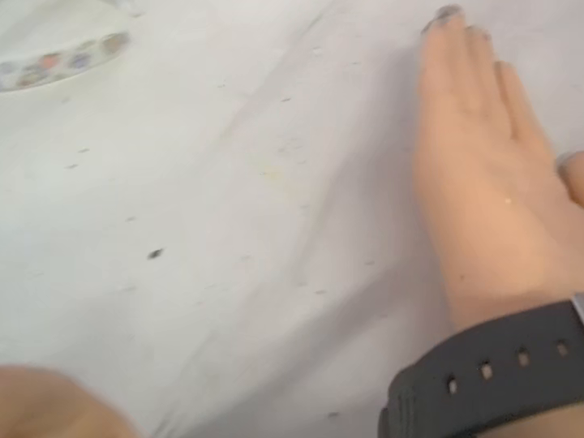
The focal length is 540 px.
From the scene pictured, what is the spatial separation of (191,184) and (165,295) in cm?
4.2

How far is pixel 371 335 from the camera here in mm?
176

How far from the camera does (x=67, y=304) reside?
0.188 m

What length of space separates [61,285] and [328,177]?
0.308ft

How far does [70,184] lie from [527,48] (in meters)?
0.208

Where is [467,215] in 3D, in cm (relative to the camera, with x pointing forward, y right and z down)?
(15.9, 5.4, -0.1)

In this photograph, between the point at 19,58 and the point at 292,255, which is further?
the point at 19,58

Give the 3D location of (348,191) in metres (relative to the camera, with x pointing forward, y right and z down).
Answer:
(0.208, 0.023, -0.010)

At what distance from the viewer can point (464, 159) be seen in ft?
0.560

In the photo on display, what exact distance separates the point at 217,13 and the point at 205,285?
0.136 m

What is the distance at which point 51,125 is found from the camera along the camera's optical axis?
230mm

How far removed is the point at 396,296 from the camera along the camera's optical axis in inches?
7.20

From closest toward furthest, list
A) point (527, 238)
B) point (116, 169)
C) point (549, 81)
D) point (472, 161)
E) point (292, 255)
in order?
1. point (527, 238)
2. point (472, 161)
3. point (292, 255)
4. point (116, 169)
5. point (549, 81)

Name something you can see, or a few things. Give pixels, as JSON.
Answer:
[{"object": "black rubber watch", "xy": [529, 365]}]

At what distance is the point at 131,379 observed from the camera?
174mm

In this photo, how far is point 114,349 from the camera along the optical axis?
0.586 ft

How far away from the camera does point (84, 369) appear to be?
0.578 feet

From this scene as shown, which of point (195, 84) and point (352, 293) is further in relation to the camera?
point (195, 84)
